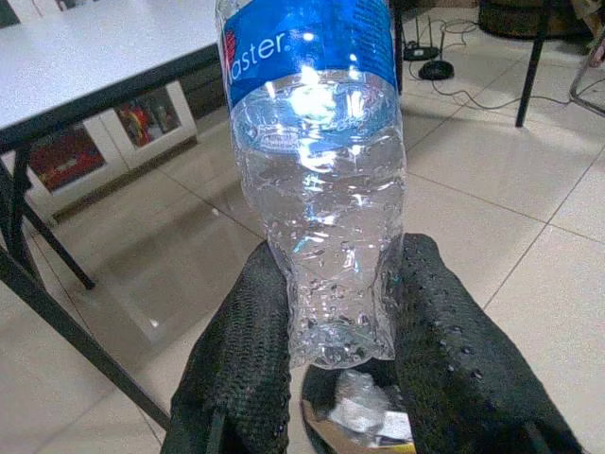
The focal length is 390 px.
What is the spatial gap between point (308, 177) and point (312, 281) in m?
0.023

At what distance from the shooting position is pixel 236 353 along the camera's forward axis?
0.061m

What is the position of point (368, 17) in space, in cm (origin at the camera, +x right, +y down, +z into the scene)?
(1.4, -4.4, 8.1)

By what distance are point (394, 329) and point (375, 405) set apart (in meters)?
0.679

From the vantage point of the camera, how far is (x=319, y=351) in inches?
3.59

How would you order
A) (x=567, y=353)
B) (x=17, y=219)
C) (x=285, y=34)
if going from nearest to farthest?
(x=285, y=34) < (x=17, y=219) < (x=567, y=353)

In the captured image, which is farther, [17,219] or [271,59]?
[17,219]

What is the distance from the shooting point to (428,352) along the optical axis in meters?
0.063

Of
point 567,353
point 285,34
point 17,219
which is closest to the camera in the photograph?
point 285,34

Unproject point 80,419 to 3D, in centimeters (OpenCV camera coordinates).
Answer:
(-51.3, 44.5, 88.4)

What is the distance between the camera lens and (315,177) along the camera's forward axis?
80 mm

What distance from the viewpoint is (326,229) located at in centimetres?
8.3

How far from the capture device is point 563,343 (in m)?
0.842

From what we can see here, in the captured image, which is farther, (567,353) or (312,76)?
(567,353)

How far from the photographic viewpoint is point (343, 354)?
0.301 feet

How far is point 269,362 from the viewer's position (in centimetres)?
6.2

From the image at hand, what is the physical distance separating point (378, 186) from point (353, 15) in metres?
0.036

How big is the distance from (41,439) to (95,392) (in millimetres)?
130

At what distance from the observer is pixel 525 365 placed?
61mm

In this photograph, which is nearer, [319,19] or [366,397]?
[319,19]

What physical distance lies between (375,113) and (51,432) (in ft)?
3.615

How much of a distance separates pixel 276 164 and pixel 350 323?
0.040 m

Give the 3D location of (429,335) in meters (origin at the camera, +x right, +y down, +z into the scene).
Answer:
(0.021, 0.018, 0.063)
